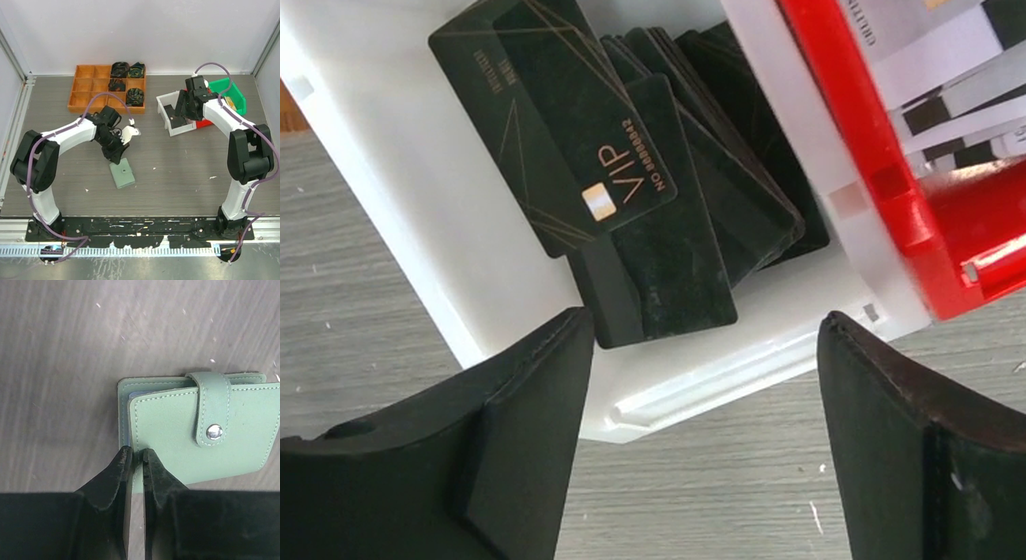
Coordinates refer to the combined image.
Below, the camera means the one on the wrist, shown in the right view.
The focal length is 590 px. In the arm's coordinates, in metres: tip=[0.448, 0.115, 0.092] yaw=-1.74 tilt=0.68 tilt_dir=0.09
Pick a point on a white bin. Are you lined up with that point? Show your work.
White bin: at (388, 121)
Going straight down, the gripper lands at: (731, 276)
Gap right in the picture ≈ -0.092 m
Gap up in the picture ≈ 0.050 m
Picture right, in the arm's axes = (cos(yaw), sin(yaw)) = (cos(-1.74), sin(-1.74)) = (-0.168, -0.986)
Picture up, in the arm's axes = (-sin(yaw), cos(yaw)) = (0.986, -0.168)
Move = gap right · picture right + gap up · picture up = -0.092 · (-0.168, -0.986) + 0.050 · (0.986, -0.168) = (0.065, 0.082) m
Target = tip + move = (0.448, 0.115) + (0.065, 0.082) = (0.513, 0.197) m
Length of the move = √(0.065² + 0.082²) = 0.105 m
Lined up (within 0.02 m)? 0.105 ≥ 0.02, so no
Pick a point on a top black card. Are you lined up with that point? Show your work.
Top black card: at (551, 121)
Going straight down, the gripper lands at: (731, 276)
Gap right in the picture ≈ -0.059 m
Gap up in the picture ≈ 0.050 m
Picture right, in the arm's axes = (cos(yaw), sin(yaw)) = (cos(-1.74), sin(-1.74)) = (-0.168, -0.986)
Picture up, in the arm's axes = (-sin(yaw), cos(yaw)) = (0.986, -0.168)
Move = gap right · picture right + gap up · picture up = -0.059 · (-0.168, -0.986) + 0.050 · (0.986, -0.168) = (0.059, 0.050) m
Target = tip + move = (0.448, 0.115) + (0.059, 0.050) = (0.507, 0.165) m
Length of the move = √(0.059² + 0.050²) = 0.077 m
Lined up (within 0.02 m)? 0.077 ≥ 0.02, so no
